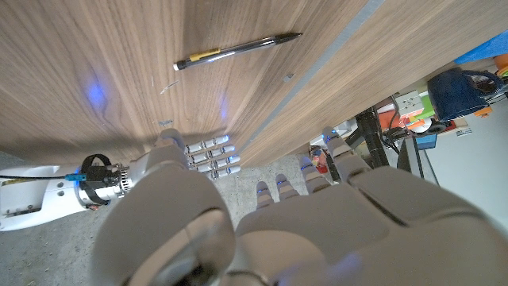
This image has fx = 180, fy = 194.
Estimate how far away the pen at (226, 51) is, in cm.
20.2
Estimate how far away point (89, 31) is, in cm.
15.4
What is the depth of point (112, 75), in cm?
20.2
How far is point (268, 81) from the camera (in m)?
0.265
